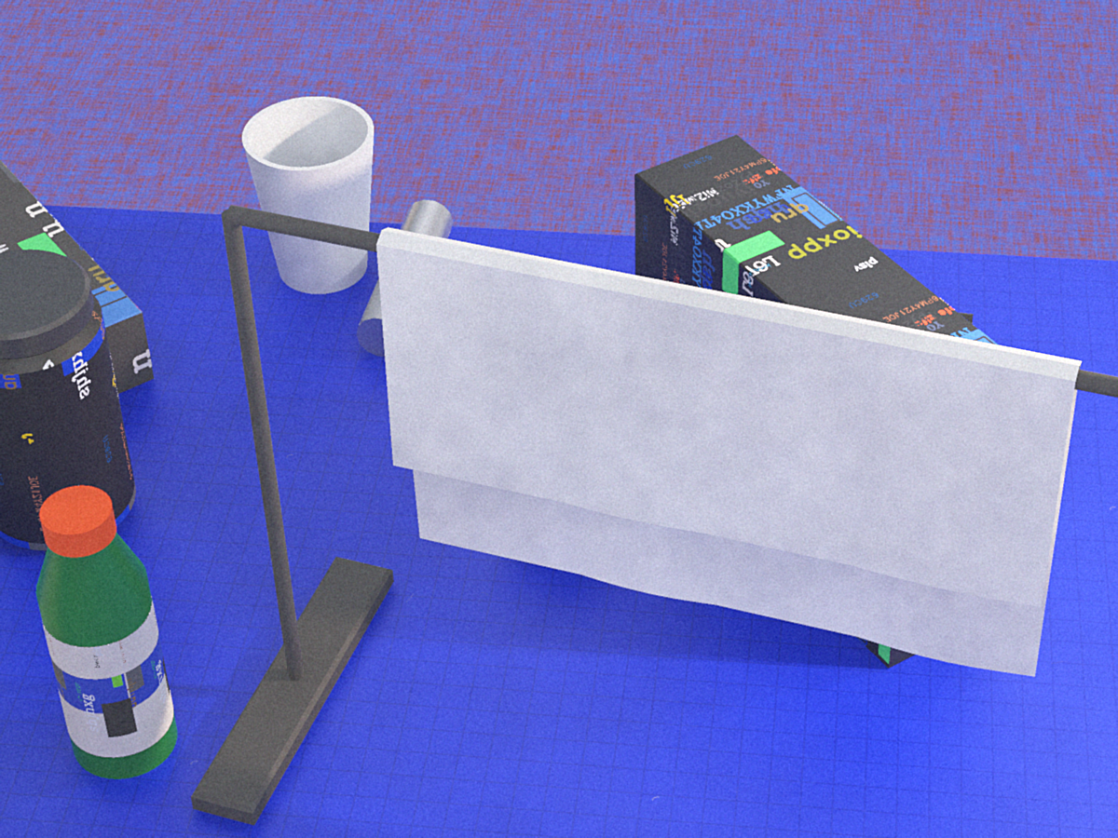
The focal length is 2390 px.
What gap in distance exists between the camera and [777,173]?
1.145 meters

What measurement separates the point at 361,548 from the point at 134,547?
0.113m

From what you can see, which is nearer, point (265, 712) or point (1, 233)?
point (265, 712)

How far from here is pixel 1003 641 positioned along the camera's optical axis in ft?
3.118

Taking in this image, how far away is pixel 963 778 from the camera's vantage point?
1.062 meters

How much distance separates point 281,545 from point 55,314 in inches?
6.48

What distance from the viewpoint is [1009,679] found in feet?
3.631

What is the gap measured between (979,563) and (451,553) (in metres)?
0.349

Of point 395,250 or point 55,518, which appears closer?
point 395,250

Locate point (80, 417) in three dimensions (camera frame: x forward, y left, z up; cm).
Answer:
(113.7, 22.8, 0.1)

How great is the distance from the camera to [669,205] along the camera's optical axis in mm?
1130

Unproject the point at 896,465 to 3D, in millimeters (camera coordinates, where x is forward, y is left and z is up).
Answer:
(888, -125, -17)

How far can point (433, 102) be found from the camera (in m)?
2.793

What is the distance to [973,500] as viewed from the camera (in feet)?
2.904

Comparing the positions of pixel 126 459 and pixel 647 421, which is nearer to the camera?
pixel 647 421

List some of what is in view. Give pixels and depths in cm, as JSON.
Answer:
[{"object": "cup", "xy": [313, 188], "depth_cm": 128.4}]

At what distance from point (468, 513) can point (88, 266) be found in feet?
1.222

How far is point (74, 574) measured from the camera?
1.002 m
